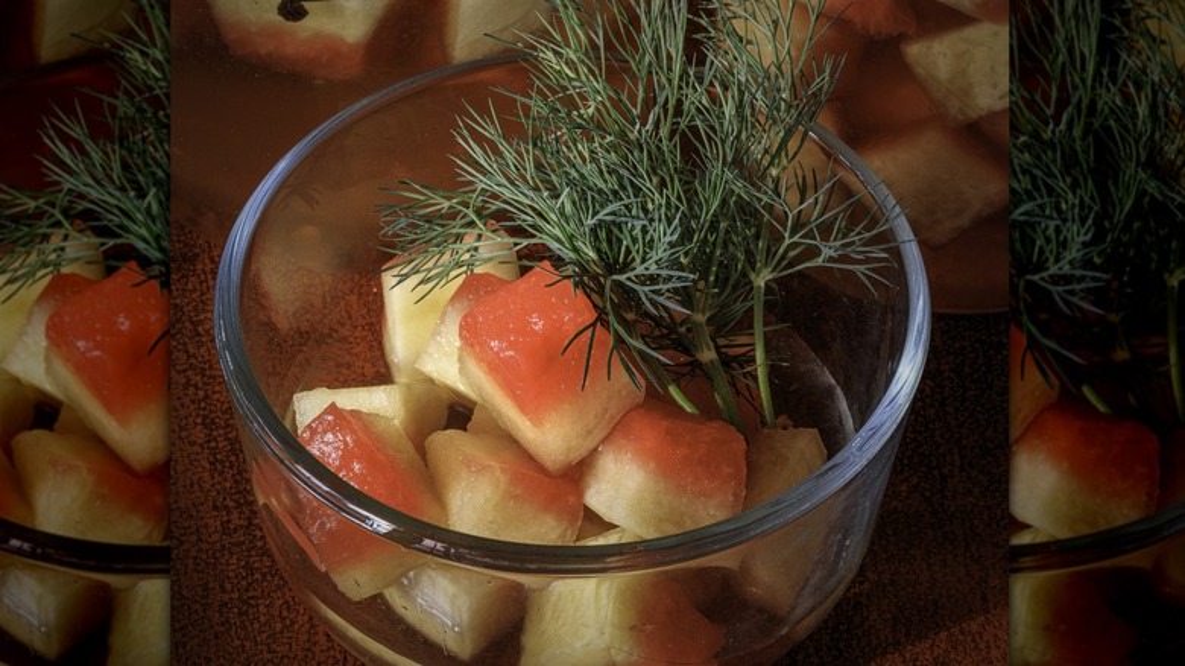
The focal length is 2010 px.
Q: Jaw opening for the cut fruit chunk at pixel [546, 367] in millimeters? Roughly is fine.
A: About 29 mm
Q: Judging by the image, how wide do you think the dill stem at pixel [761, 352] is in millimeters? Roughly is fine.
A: About 2 mm
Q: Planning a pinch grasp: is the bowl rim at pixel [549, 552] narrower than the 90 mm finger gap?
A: No
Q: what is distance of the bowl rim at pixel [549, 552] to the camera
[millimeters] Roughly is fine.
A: About 382 mm
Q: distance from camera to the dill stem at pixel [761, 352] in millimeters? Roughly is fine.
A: About 427 mm
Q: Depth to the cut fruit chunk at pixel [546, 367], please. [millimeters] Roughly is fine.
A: About 412 mm
